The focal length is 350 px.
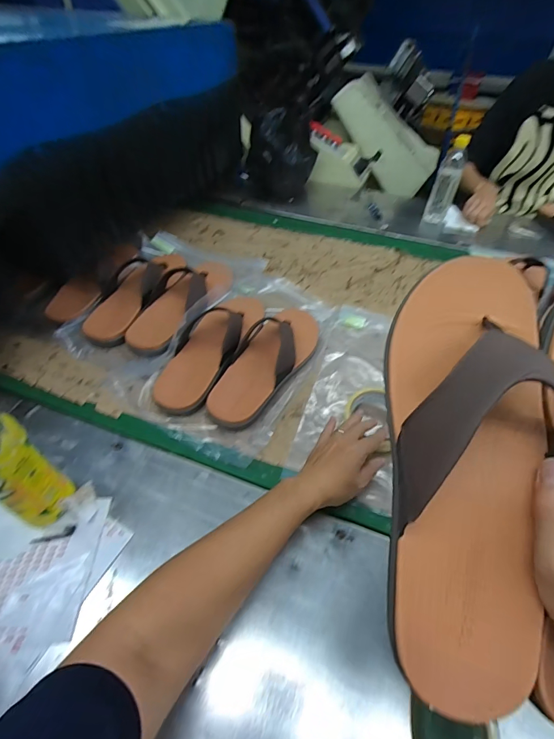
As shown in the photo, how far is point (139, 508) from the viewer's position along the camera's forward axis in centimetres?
45.1

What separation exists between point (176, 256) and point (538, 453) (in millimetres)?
814

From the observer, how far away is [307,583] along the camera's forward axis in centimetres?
39.6

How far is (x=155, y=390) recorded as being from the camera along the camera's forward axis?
56.7 centimetres

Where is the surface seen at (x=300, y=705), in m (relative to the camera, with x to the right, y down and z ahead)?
(0.022, 0.318, 0.334)

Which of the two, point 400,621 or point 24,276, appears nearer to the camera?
point 400,621

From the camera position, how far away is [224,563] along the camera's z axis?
316mm

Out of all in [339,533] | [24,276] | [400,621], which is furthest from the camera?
[24,276]

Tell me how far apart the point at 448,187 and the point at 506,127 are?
0.419 m

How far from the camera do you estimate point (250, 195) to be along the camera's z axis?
3.638 feet

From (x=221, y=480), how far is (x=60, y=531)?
19.9cm

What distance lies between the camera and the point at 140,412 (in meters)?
0.550

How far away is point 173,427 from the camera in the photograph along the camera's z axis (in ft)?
1.742

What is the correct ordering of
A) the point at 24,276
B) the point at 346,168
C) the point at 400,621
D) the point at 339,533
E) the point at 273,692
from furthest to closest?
the point at 346,168 → the point at 24,276 → the point at 339,533 → the point at 273,692 → the point at 400,621

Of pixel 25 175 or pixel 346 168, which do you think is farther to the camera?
pixel 346 168

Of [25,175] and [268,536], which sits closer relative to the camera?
[268,536]

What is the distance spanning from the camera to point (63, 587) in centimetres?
38.7

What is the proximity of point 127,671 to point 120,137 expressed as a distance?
0.764 meters

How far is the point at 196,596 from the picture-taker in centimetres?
29.1

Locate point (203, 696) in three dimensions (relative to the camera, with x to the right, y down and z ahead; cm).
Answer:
(-7.0, 30.8, 33.2)

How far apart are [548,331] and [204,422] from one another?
0.431 meters

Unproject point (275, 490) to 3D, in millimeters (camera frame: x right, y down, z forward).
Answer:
(-2, 136, 398)

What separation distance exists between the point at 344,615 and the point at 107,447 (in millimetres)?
374
